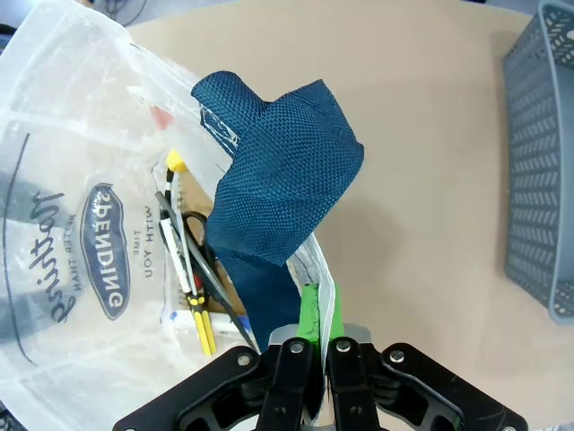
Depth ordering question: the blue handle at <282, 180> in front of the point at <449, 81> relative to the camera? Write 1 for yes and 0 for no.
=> 1
